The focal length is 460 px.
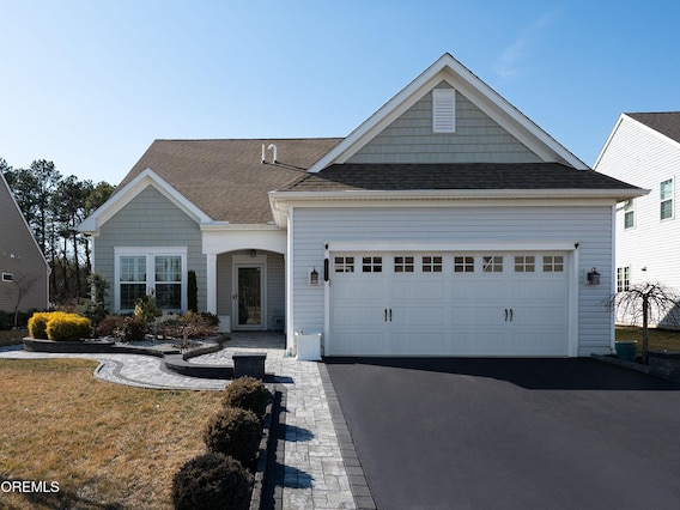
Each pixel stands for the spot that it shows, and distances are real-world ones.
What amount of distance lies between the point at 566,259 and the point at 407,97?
225 inches

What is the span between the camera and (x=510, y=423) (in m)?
6.55

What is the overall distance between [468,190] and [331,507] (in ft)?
28.3

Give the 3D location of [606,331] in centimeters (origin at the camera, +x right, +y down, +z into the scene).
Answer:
(655, 187, 1155)

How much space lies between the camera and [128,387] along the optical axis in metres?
7.92

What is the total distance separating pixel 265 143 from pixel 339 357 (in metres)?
13.8

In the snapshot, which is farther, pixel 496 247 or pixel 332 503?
pixel 496 247

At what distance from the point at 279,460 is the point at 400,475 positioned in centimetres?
131

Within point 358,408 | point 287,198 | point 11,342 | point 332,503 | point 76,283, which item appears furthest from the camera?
point 76,283

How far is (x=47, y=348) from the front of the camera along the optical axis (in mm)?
12294

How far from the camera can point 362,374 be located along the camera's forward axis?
373 inches

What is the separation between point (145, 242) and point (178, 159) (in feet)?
19.9

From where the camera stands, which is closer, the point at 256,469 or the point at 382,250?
the point at 256,469

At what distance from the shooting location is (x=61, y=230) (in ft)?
126

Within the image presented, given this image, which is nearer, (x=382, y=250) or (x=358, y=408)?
(x=358, y=408)

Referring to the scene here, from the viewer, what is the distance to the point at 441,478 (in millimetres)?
4754

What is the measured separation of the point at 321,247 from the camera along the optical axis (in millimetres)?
11342

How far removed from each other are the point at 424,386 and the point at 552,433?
270cm

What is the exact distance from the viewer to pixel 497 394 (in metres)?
8.06

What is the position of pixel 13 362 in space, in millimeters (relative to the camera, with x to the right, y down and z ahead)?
(-7592, 2492, 10424)

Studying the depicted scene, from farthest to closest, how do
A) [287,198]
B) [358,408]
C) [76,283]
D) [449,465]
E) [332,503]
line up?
[76,283]
[287,198]
[358,408]
[449,465]
[332,503]

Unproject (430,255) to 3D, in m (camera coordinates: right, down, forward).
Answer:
(2.23, 0.01, 11.47)

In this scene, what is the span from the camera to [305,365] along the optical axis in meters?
10.2
